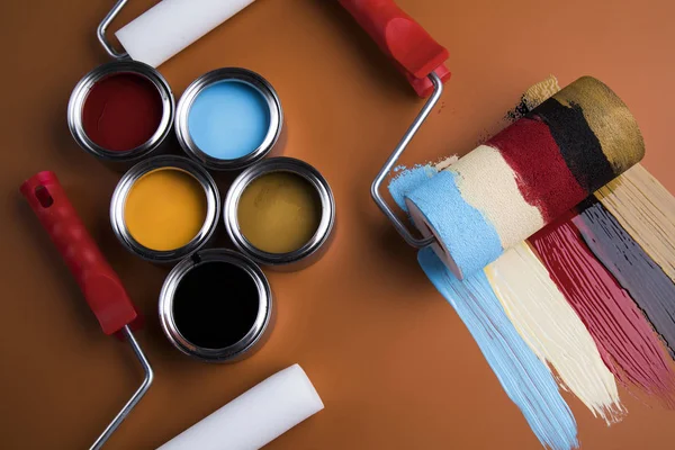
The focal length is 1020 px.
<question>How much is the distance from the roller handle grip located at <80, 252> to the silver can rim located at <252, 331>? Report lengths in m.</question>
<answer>0.125 m</answer>
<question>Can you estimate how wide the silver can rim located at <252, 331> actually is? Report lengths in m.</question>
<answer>0.074 m</answer>
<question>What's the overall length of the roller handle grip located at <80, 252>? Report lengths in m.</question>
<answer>0.113 m</answer>
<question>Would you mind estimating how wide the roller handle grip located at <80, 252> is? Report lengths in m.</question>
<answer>0.022 m</answer>
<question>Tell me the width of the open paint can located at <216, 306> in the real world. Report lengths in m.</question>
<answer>0.074 m</answer>
